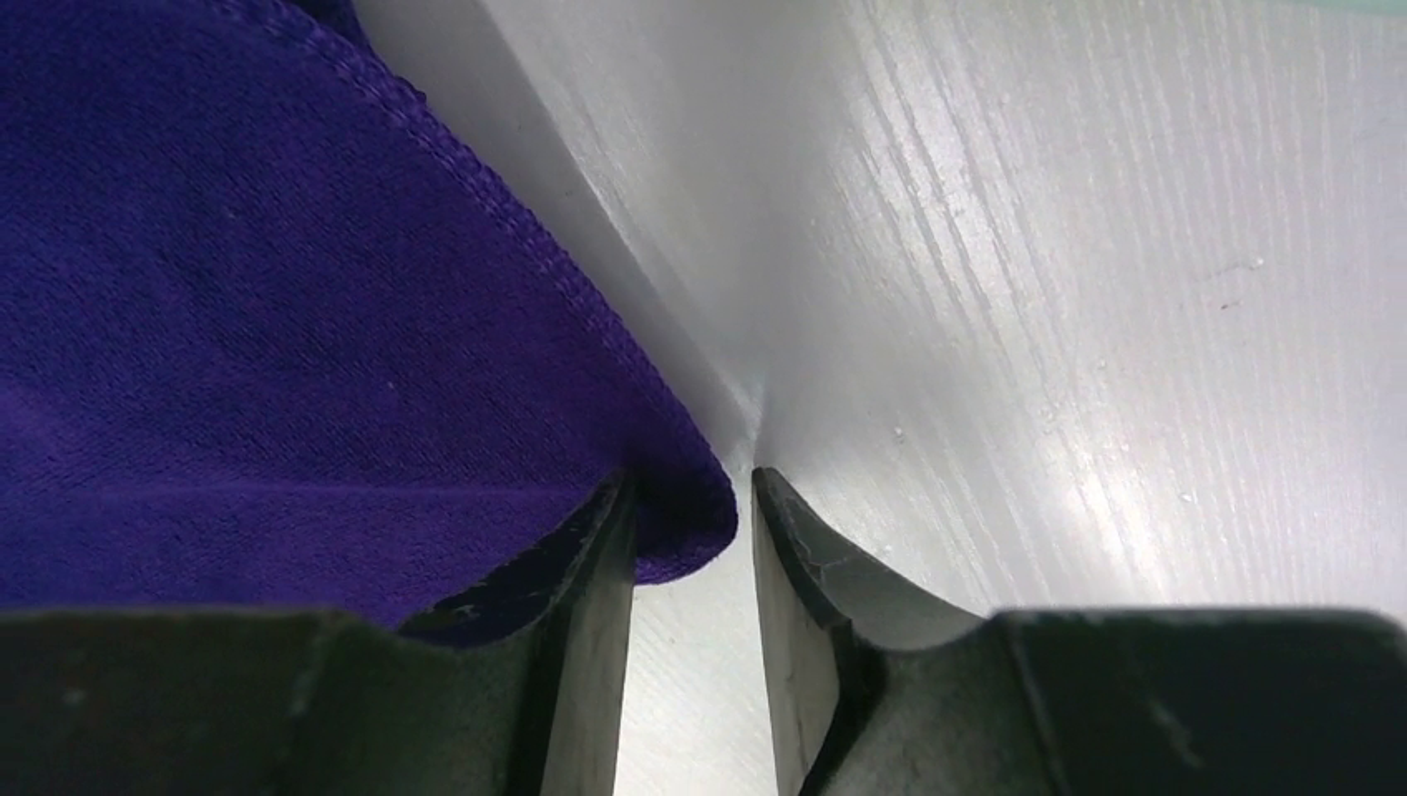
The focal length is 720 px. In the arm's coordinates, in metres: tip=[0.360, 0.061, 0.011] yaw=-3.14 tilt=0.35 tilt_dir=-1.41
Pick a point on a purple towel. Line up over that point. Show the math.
Purple towel: at (329, 382)
Going straight down, the gripper lands at: (692, 481)
Error right in the image ≈ -0.069 m
Error up in the image ≈ 0.024 m
Image right, in the arm's axes = (cos(yaw), sin(yaw)) = (cos(-3.14), sin(-3.14)) = (-1.000, -0.002)
Image up, in the arm's axes = (-sin(yaw), cos(yaw)) = (0.002, -1.000)
Move = error right * image right + error up * image up = -0.069 * (-1.000, -0.002) + 0.024 * (0.002, -1.000) = (0.069, -0.024) m
Target = tip + move = (0.360, 0.061) + (0.069, -0.024) = (0.429, 0.037) m
Distance to move = sqrt(0.069^2 + (-0.024)^2) = 0.073 m
Lined up before moving (within 0.02 m)? 0.073 >= 0.02, so no
